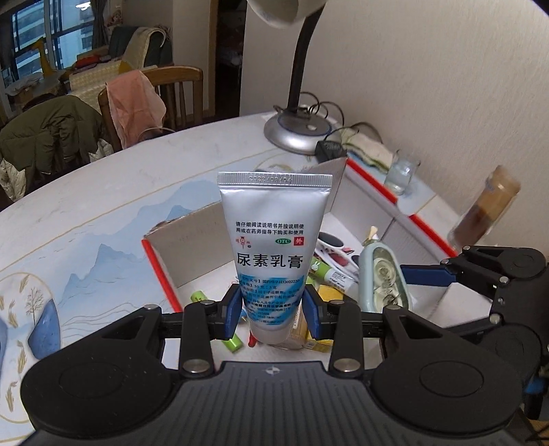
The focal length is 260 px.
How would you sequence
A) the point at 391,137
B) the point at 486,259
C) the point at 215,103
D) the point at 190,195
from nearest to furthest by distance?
the point at 486,259
the point at 190,195
the point at 391,137
the point at 215,103

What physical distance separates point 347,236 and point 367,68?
496 millimetres

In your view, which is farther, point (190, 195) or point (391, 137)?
point (391, 137)

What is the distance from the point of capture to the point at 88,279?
0.292 m

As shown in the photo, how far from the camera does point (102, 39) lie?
2.633 metres

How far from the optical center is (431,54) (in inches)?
15.91

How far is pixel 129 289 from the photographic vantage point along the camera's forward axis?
0.968 ft

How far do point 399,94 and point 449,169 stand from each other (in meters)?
0.226

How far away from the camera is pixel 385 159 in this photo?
537 mm

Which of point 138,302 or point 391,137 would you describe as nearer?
point 138,302

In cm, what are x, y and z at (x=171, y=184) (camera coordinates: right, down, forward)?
(-17.8, -7.8, 42.8)

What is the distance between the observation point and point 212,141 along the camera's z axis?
52.9 centimetres

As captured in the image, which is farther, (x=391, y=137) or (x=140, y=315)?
(x=391, y=137)

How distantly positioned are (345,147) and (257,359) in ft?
1.587

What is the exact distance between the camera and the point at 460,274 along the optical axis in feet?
0.539

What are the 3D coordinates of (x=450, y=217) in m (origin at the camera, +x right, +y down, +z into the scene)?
(0.387, -0.025, 0.461)

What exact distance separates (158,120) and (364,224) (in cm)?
99.1

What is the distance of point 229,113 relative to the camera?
87.16 inches

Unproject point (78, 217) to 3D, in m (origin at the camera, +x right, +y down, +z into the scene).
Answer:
(-0.339, -0.020, 0.356)

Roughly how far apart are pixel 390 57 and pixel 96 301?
78.1 centimetres

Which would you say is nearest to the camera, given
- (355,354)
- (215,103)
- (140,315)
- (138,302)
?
(355,354)

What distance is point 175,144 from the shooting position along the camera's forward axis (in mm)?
509

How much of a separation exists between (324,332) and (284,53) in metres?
0.934
